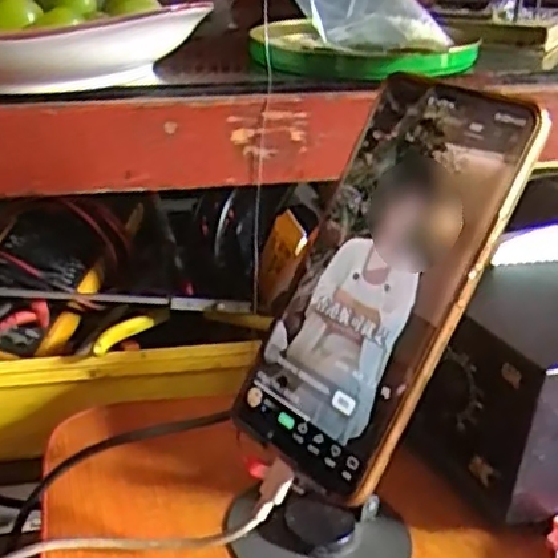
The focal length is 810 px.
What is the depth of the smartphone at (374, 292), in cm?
32.4
